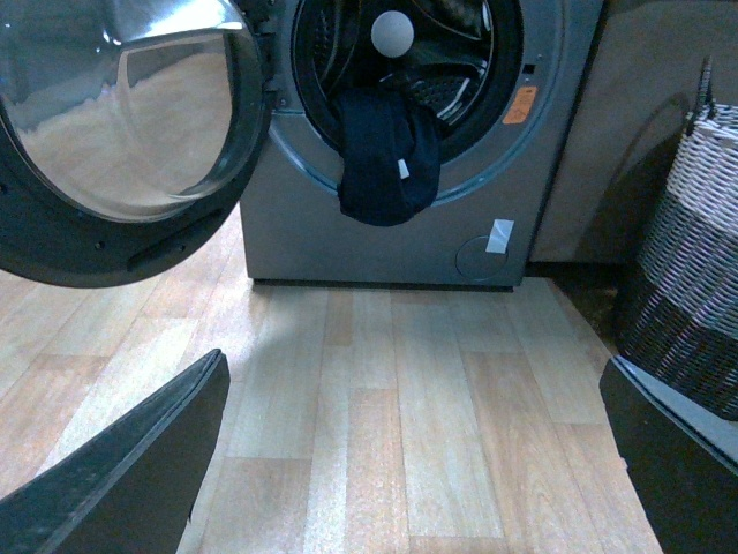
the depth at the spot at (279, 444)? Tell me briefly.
The depth is 71.4cm.
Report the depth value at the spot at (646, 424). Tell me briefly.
Somewhere near 8.6cm.
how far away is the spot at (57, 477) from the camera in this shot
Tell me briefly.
6.5cm from the camera.
